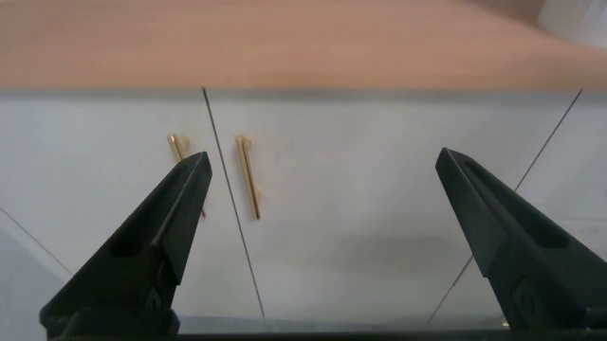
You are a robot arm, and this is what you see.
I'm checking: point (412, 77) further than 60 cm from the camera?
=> no
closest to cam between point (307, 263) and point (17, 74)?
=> point (17, 74)
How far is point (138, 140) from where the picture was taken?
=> 36.6 cm
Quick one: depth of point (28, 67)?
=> 31.6 cm
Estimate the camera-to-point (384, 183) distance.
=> 41.2 cm
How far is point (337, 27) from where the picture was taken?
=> 38.5 cm
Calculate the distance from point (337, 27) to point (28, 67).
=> 34.0 cm
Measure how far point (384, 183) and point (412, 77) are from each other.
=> 15.8 cm
